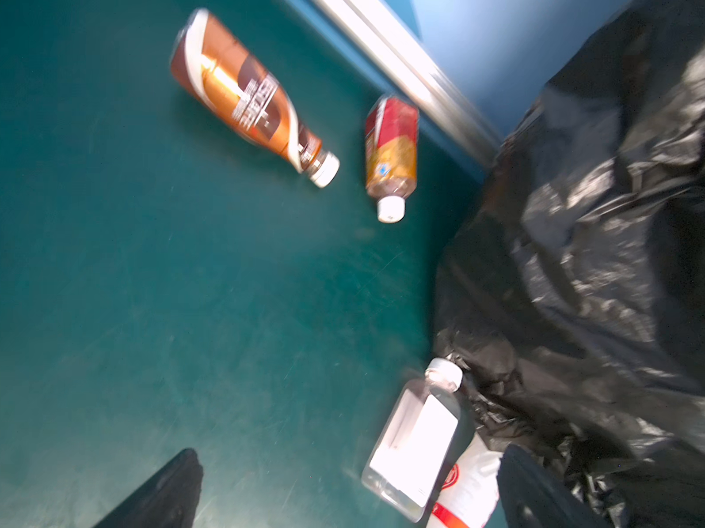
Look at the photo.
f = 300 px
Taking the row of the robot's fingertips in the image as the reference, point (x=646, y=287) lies above it.
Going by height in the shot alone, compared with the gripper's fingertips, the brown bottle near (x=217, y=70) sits higher.
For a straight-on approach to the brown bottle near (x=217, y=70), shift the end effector 105 mm to the left and 126 mm up.
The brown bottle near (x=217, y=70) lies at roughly 244 mm from the camera.
